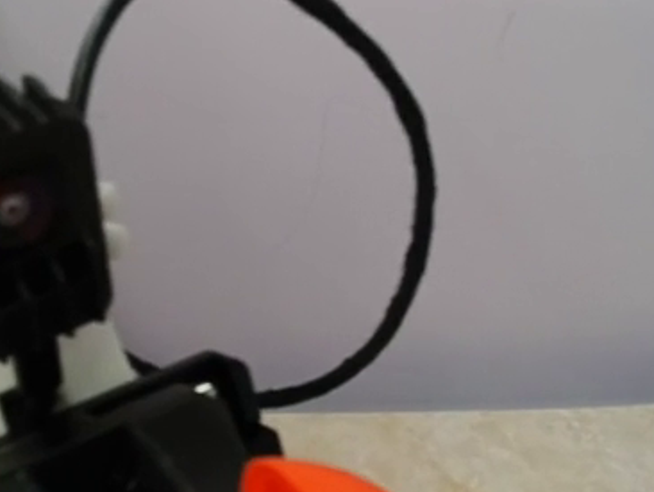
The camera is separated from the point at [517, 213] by 69.1 cm.
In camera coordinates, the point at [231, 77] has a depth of 59.7 cm.
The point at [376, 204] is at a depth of 66.7 cm.
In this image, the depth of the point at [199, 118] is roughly 60.9 cm.
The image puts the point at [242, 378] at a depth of 22.3 cm.
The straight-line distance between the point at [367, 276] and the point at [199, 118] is 18.3 cm.
